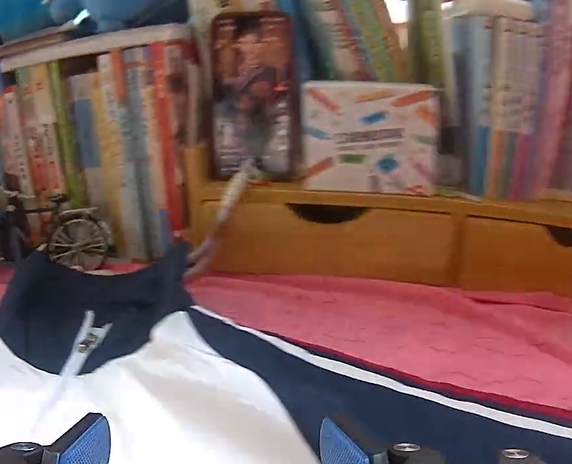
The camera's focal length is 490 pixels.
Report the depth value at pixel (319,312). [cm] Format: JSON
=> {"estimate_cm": 41.1}
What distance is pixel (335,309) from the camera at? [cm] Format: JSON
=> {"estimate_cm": 41.6}
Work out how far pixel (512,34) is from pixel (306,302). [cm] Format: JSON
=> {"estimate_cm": 29.8}
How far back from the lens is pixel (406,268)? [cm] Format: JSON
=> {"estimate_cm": 43.9}
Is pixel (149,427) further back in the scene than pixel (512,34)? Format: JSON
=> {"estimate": false}
